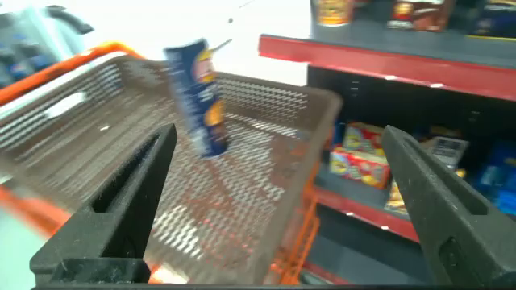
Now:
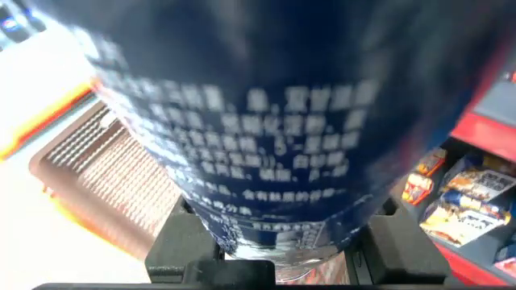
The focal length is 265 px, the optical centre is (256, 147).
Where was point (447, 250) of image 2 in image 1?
hidden
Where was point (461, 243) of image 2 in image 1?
hidden
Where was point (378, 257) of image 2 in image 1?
on the gripper
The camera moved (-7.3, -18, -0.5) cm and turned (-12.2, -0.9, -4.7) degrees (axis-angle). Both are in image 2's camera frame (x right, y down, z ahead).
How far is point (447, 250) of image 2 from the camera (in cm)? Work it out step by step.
Match in image 1: hidden, so can't triangulate
Estimated depth ≈ 68.2 cm
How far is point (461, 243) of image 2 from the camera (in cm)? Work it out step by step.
Match in image 1: hidden, so can't triangulate
Estimated depth ≈ 66.8 cm
